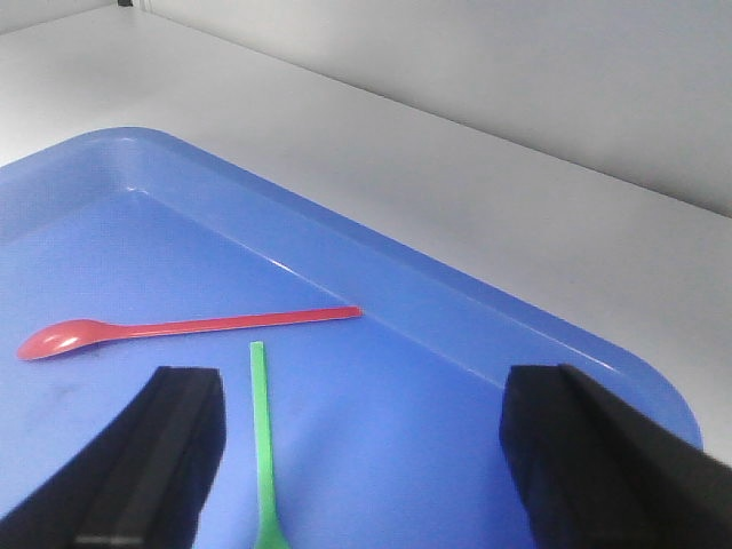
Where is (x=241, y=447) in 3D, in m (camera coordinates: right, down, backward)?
(-0.047, 0.073, -0.216)

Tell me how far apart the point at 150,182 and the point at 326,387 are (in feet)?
0.546

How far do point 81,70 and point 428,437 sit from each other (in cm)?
41.5

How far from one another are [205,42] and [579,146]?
343 mm

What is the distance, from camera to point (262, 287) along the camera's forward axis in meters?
0.278

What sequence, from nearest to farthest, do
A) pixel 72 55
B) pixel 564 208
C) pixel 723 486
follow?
1. pixel 723 486
2. pixel 564 208
3. pixel 72 55

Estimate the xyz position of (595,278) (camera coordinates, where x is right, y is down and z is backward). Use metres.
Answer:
(0.122, 0.012, -0.304)

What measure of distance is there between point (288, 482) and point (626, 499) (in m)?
0.153

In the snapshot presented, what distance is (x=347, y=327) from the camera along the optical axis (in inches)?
10.33

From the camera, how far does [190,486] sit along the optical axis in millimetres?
98

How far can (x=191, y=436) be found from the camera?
0.100 m

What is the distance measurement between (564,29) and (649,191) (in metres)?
0.117

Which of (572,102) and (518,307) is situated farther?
(572,102)

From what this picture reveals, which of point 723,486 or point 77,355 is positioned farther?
point 77,355

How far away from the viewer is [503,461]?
0.218 meters

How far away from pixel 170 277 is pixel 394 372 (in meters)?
0.120

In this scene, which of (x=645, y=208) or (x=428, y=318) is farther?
(x=645, y=208)

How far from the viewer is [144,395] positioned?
0.357 ft

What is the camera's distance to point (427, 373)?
0.806ft

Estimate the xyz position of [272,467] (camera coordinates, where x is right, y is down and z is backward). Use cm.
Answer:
(-3.4, 7.8, -21.1)

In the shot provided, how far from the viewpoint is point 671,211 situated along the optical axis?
1.165 ft

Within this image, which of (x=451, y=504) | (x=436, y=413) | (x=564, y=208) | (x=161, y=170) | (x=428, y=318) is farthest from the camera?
(x=564, y=208)

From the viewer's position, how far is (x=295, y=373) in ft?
0.795
